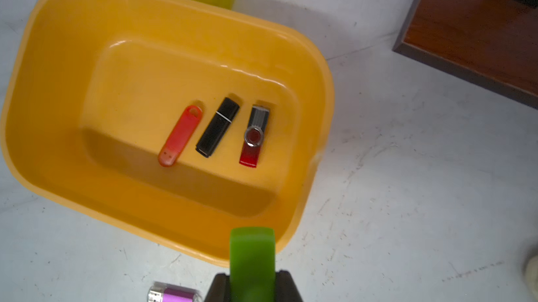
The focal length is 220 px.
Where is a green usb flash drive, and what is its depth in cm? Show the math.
Position in the image: (252, 249)
Endpoints: (230, 290), (274, 290)
Size in pixels = 274 - 230 = 44 px
Physical size ≈ 1.6 cm
Distance from the camera = focal length × physical size / size in pixels = 220 × 1.6 / 44 = 8.0 cm
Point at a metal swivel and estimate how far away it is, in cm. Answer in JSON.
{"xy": [254, 135], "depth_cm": 20.8}
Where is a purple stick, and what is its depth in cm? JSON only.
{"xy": [177, 300], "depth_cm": 21.8}
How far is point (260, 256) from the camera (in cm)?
8.2
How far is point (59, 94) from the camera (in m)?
0.21
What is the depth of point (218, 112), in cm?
21.3
